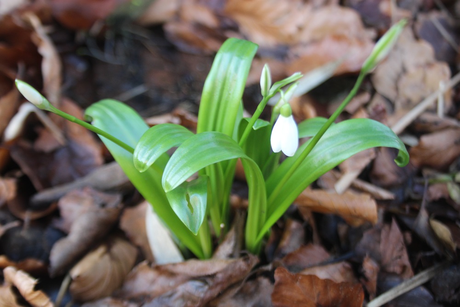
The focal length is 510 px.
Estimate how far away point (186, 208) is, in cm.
21.7
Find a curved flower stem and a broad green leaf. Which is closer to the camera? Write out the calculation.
Curved flower stem: pixel (316, 139), depth ≈ 21.8 cm
Broad green leaf: pixel (147, 179), depth ≈ 24.5 cm
Comparison: 21.8 < 24.5
Answer: curved flower stem
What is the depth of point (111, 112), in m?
0.259
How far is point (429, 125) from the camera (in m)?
0.344
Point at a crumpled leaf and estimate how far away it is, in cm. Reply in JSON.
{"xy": [185, 281], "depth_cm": 26.5}
